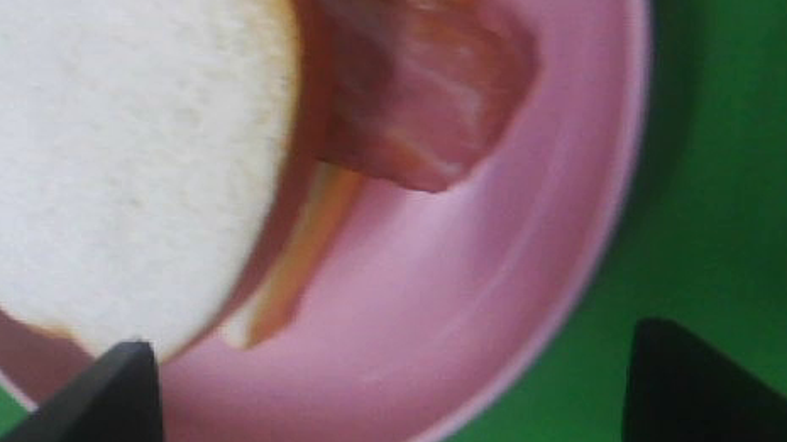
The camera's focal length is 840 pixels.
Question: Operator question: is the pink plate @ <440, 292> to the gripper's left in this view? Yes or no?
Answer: no

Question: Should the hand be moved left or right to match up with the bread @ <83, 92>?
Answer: left

